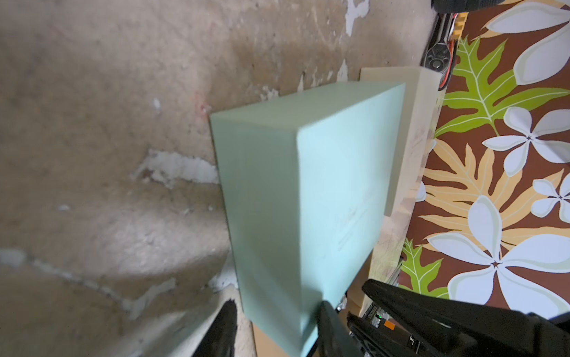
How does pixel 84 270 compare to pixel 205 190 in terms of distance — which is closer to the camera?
pixel 84 270

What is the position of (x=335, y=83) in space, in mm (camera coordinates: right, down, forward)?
(28, -49, 130)

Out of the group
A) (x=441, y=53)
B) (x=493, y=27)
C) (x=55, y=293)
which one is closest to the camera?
(x=55, y=293)

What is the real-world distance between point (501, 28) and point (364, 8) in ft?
2.18

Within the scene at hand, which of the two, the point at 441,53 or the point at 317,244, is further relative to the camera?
the point at 441,53

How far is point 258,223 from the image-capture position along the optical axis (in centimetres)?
7.6

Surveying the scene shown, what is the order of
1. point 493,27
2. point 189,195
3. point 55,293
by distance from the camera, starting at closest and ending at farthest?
point 55,293 → point 189,195 → point 493,27

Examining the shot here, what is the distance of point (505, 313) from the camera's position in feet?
0.40

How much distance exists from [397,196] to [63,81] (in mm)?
176

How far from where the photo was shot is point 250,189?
0.07m

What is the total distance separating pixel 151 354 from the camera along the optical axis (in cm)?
7.6

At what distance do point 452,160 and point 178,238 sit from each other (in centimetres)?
71.0

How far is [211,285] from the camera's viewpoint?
9.2cm

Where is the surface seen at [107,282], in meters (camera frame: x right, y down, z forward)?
(-0.048, 0.027, 0.061)

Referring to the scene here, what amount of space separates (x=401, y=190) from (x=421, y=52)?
0.637 ft

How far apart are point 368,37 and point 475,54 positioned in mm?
632

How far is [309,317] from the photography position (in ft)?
0.28

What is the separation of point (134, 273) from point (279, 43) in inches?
3.59

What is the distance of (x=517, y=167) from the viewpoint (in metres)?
0.54

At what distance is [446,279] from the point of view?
60.3cm

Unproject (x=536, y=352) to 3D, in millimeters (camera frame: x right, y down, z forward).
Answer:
(119, 77, 111)

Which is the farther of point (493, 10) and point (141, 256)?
point (493, 10)

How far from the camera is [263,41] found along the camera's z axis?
8.6 cm
